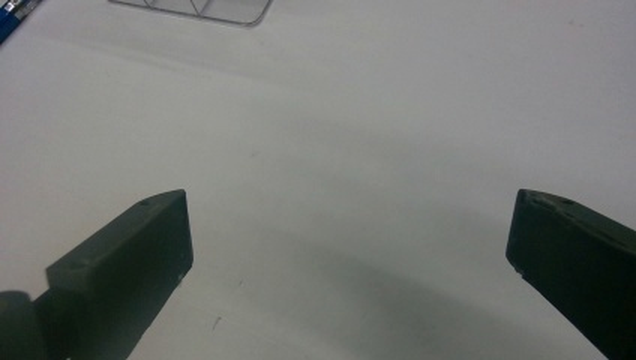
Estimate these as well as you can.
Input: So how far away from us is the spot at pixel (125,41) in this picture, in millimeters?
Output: 221 mm
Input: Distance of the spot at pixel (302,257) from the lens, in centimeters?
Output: 14.8 cm
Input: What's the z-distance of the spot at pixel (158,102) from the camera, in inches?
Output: 7.7 in
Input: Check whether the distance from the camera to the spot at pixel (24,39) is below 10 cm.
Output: no
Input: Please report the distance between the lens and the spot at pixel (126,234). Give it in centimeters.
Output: 6.6 cm
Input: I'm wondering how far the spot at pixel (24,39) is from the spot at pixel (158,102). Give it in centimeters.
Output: 13.6 cm
